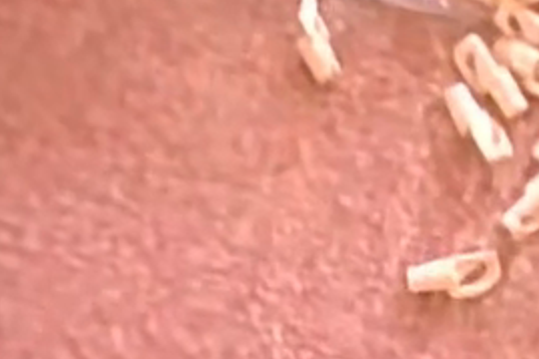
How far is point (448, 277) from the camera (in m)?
0.345
